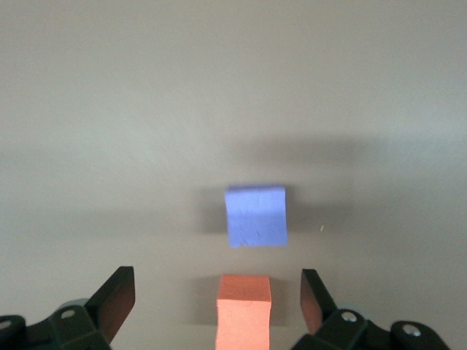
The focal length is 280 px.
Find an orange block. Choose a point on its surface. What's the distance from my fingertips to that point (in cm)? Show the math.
Where the fingertips would meet: at (218, 285), depth ≈ 16.4 cm
Orange block: at (244, 298), depth ≈ 30.8 cm
Ahead = object depth - fingertip depth = 30.8 - 16.4 = 14.4 cm
Right of the fingertips ≈ 1.9 cm
Down from the fingertips ≈ 7.0 cm
Distance = √(ahead² + right² + down²) = √(14.4² + 1.9² + 7.0²) = 16.1 cm
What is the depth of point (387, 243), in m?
0.343
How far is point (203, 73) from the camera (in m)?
0.326
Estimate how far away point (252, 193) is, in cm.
28.5
